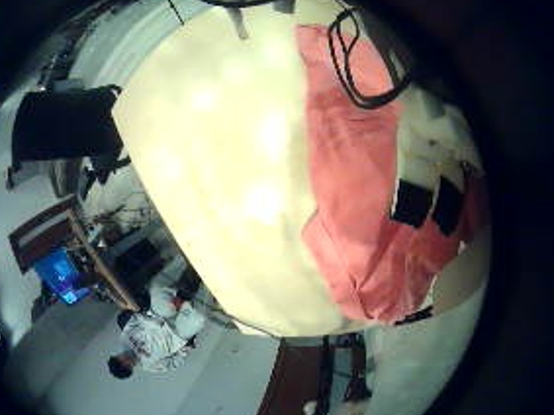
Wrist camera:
<question>Depth-wise, which is further back, the surface at x=224, y=122 or the surface at x=269, y=247?
[A] the surface at x=269, y=247 [B] the surface at x=224, y=122</question>
<answer>A</answer>
<question>distance camera the surface at x=320, y=171
[A] 31.8 centimeters [B] 7.4 centimeters [C] 15.4 centimeters [D] 3.6 centimeters</question>
<answer>C</answer>
<question>The surface at x=282, y=112 and the surface at x=126, y=331: how much farther off is the second one?
[A] 31.1 centimeters [B] 60.2 centimeters</question>
<answer>A</answer>
